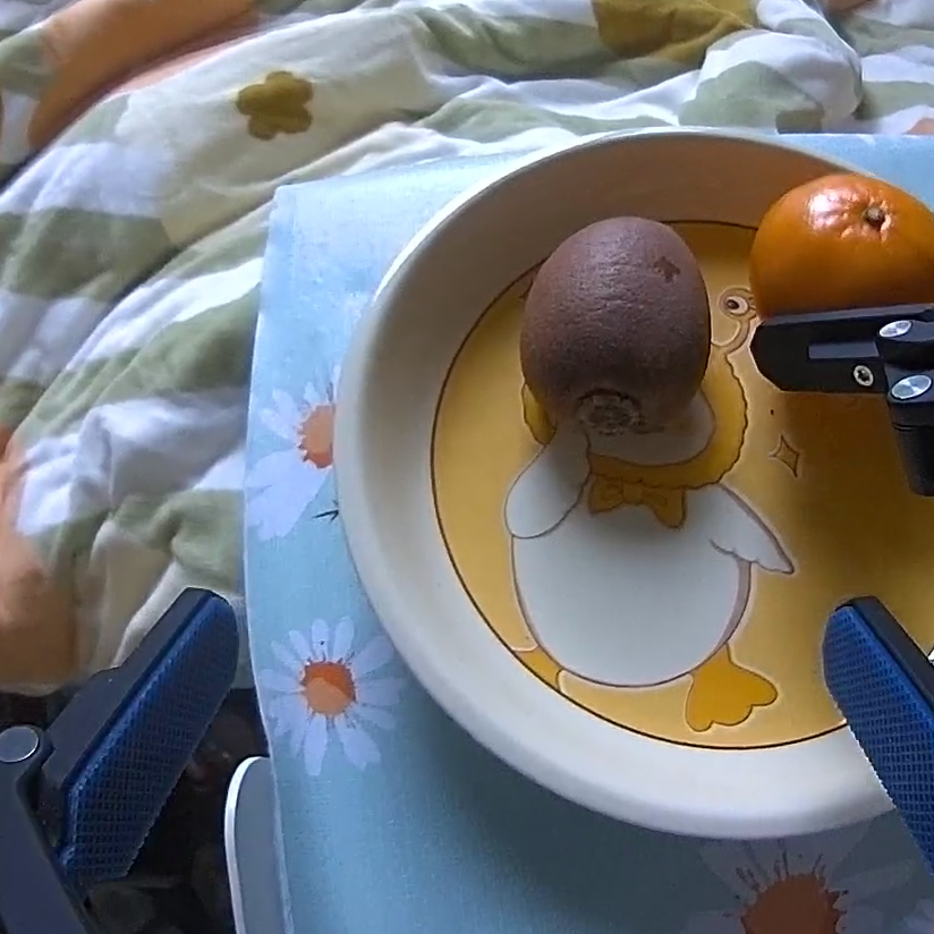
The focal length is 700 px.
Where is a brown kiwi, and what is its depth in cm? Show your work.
Pixel: (617, 305)
Edge pixels: (521, 326), (710, 326)
Span in pixels = 710 - 521 = 189 px
Real span ~ 4.7 cm
Distance from the camera = focal length * real span / span in pixels = 700 * 4.7 / 189 = 17.4 cm
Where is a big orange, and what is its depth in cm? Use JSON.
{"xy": [843, 238], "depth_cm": 15.5}
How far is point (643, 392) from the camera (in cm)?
16.5
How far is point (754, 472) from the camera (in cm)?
18.2
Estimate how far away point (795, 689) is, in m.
0.152
